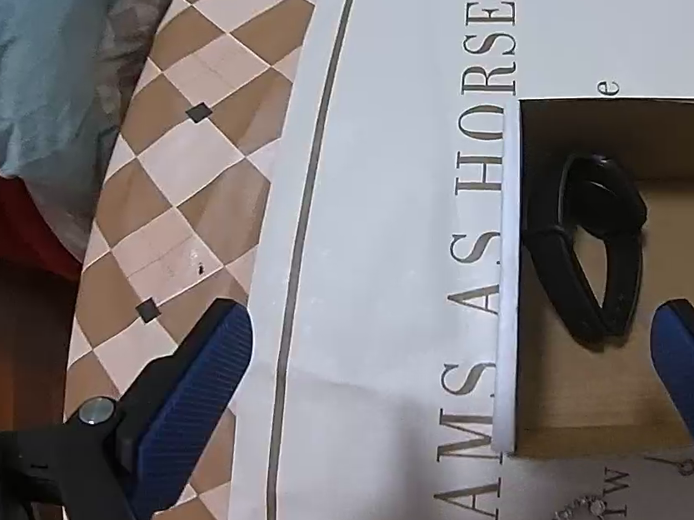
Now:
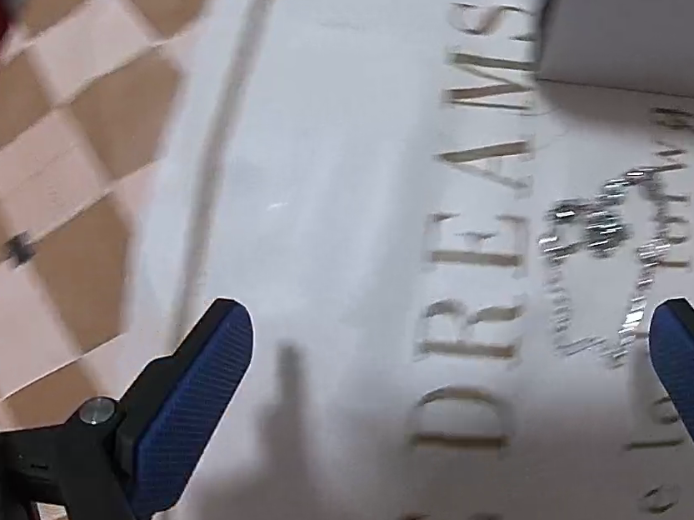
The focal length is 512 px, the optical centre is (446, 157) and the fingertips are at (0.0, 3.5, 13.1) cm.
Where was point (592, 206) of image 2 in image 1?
out of view
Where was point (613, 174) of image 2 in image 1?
[564, 503]
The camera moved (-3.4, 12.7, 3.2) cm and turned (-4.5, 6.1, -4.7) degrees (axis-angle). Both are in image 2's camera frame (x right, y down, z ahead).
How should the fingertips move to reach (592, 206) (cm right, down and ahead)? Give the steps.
Match in image 1: out of view, so can't triangulate
Depth: about 15.3 cm
Right of the camera = (x - centre x) * depth / focal length = (592 - 446) * 15.3 / 512 = 4.4 cm
Down from the camera = (y - centre y) * depth / focal length = (206 - 157) * 15.3 / 512 = 1.5 cm
Offset = (right, down, depth) - fingertips = (4.4, 1.5, 15.3) - (0.0, 3.5, 13.1) = (4.4, -2.0, 2.2) cm
Between the fingers? no
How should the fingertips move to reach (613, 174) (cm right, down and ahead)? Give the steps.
Match in image 1: (564, 503)
Lens distortion: too large to triangulate
Depth: about 15.7 cm
Right of the camera: about 5.3 cm
Down from the camera: about 0.5 cm
Offset = (right, down, depth) - fingertips = (5.3, 0.5, 15.7) - (0.0, 3.5, 13.1) = (5.3, -3.0, 2.6) cm
Between the fingers? no
